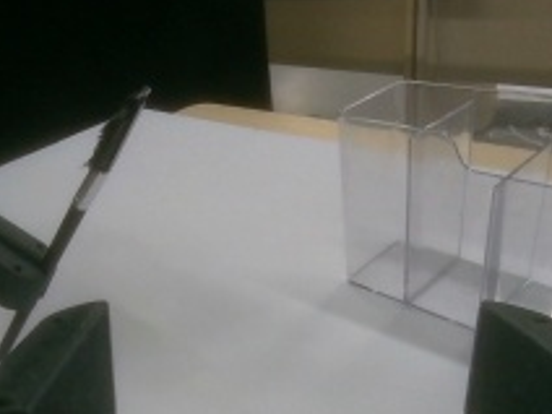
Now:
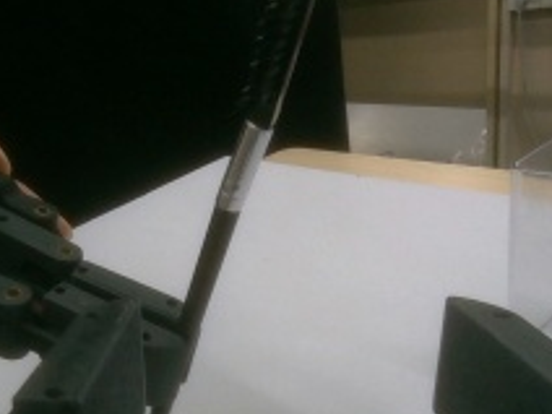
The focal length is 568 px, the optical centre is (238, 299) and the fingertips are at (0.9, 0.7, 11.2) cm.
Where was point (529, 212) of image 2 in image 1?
[357, 155]
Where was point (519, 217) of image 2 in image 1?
[348, 159]
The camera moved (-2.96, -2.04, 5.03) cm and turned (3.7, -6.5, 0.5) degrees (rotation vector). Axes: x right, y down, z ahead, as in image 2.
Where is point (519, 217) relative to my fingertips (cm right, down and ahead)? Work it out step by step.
Match in image 1: (348, 159)
Lens distortion: small
Corrected for the turn = (348, 159) rotated by (-3.7, 6.5, -0.5) degrees = (414, 193)
Disparity in x = 414 - 519 = -105 px
Pixels from centre = 414 - 238 = 176 px
Depth = (focal length * move right - pixels from centre * move ahead) / disparity = (568 * (-2.96) - 176 * 5.03) / (-105) = (-1681.28 - 885.28) / (-105) = -2566.56 / (-105) = 24.4 cm
Right of the camera = (x - centre x) * depth / focal length = (519 - 238) * 24.4 / 568 = 12.1 cm
Down from the camera = (y - centre y) * depth / focal length = (217 - 299) * 24.4 / 568 = -3.5 cm
Offset = (right, down, depth) - fingertips = (12.1, -3.5, 24.4) - (0.9, 0.7, 11.2) = (11.2, -4.2, 13.2) cm
Between the fingers? no
